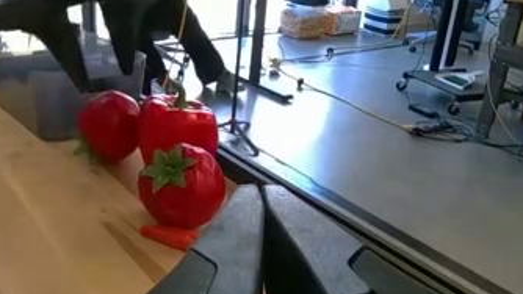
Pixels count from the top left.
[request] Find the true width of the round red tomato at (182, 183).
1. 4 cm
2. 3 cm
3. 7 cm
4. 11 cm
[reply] 3
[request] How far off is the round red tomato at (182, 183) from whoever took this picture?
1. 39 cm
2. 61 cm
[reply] 1
